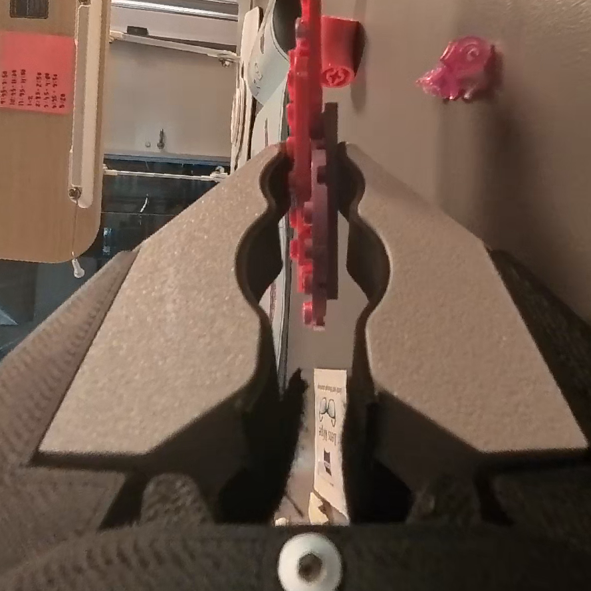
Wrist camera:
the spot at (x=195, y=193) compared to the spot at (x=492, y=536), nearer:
spot at (x=492, y=536)
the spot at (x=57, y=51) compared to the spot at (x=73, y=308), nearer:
spot at (x=73, y=308)
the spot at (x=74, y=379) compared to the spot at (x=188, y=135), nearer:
spot at (x=74, y=379)
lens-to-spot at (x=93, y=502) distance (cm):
6.5
